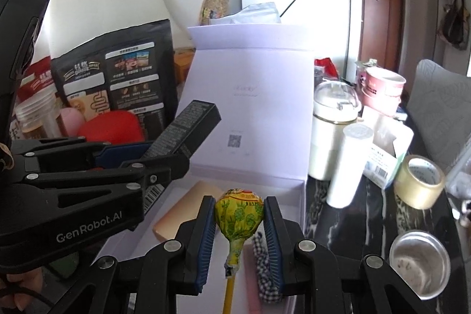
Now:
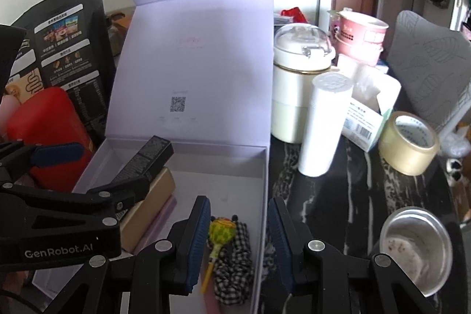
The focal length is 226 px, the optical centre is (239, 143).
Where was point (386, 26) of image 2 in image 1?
[404, 81]
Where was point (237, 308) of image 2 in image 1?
[273, 305]
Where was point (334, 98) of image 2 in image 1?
[359, 144]
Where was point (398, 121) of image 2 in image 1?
[411, 163]
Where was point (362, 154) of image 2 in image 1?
[379, 191]
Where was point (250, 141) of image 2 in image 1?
[292, 175]
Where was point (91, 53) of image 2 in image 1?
[158, 87]
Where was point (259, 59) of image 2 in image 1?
[301, 108]
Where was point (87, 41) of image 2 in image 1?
[156, 76]
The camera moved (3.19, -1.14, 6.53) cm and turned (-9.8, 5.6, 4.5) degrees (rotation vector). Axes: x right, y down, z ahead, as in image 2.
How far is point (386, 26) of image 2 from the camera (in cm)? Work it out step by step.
Same point in image 1: (404, 81)
Lens distortion: too large to triangulate
Depth ≈ 27.2 cm
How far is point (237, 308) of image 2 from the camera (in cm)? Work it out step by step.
Same point in image 1: (273, 305)
Lens distortion: too large to triangulate
Depth ≈ 17.3 cm
